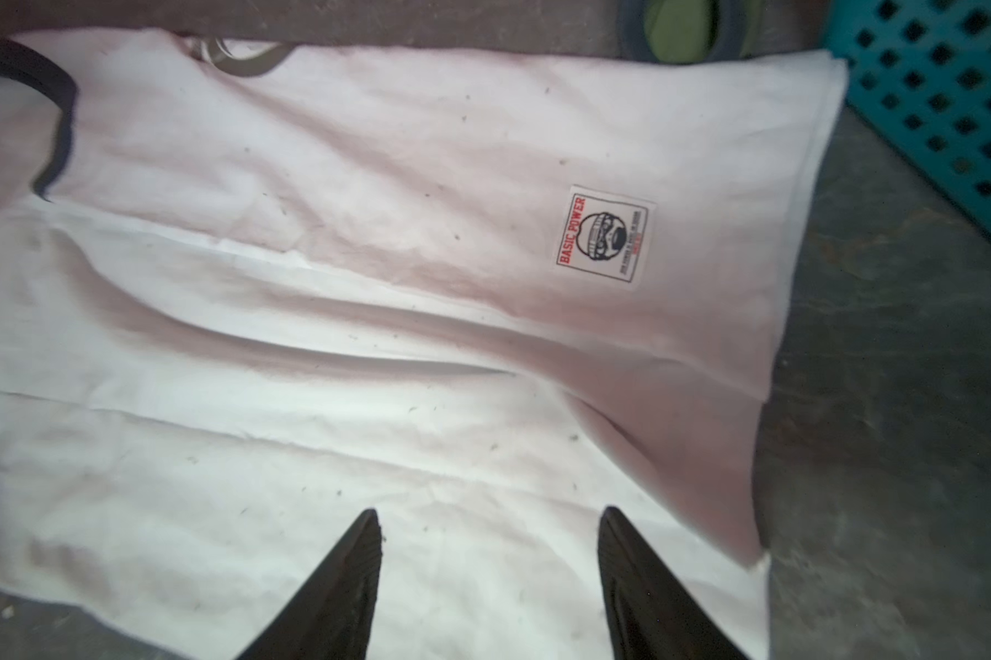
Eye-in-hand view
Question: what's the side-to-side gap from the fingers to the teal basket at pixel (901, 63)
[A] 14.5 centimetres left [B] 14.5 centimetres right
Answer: [B]

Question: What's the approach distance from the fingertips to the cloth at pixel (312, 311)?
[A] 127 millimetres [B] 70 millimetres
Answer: [A]

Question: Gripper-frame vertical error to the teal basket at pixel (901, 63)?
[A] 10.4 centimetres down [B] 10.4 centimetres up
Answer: [B]

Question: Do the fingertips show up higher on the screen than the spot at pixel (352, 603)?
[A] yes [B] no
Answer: [A]

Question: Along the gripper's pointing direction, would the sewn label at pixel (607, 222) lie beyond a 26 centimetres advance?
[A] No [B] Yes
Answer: [A]

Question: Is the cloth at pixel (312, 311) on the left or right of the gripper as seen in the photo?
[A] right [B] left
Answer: [B]

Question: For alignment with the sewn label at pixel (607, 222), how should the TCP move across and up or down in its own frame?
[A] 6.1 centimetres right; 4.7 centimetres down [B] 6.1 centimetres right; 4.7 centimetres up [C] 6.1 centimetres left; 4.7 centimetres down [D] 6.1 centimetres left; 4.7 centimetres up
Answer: [B]

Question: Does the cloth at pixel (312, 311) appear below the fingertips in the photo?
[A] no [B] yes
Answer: [A]

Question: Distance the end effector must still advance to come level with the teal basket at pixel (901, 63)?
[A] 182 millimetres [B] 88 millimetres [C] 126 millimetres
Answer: [B]

